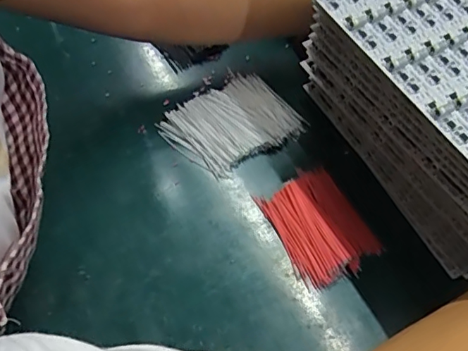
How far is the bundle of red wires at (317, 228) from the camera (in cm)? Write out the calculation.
Edge pixels: (299, 174), (356, 274)
True span ≈ 9.9 cm
Apparent span = √((356 - 299)² + (274 - 174)²) = 115 px
Focal length ≈ 490 px
Distance from the camera = focal length × true span / apparent span = 490 × 9.9 / 115 = 42.2 cm
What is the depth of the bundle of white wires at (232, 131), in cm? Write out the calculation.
Edge pixels: (179, 152), (280, 97)
True span ≈ 11.4 cm
Apparent span = √((280 - 179)² + (152 - 97)²) = 115 px
Distance from the camera = focal length × true span / apparent span = 490 × 11.4 / 115 = 48.6 cm
